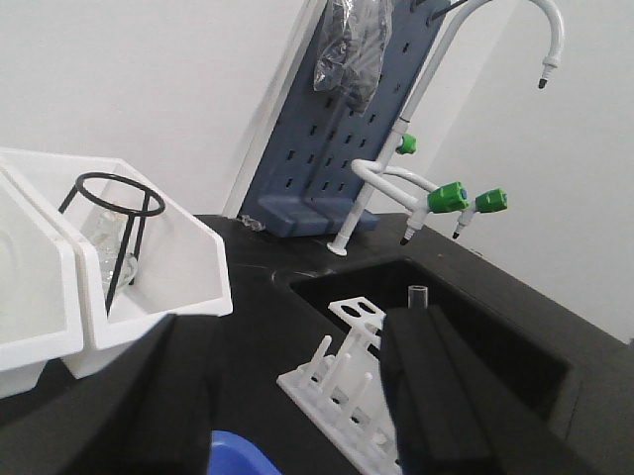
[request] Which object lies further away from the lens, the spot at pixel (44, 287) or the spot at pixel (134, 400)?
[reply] the spot at pixel (44, 287)
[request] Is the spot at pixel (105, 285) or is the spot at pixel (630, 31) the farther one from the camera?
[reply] the spot at pixel (630, 31)
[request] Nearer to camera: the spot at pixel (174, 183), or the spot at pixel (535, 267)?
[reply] the spot at pixel (174, 183)
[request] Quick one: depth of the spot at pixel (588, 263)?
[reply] 130.5 cm
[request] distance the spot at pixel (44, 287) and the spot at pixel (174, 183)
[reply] 41.4 cm
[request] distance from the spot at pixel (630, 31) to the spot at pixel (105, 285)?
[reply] 137.3 cm
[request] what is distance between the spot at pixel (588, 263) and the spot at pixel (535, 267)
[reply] 12.9 cm
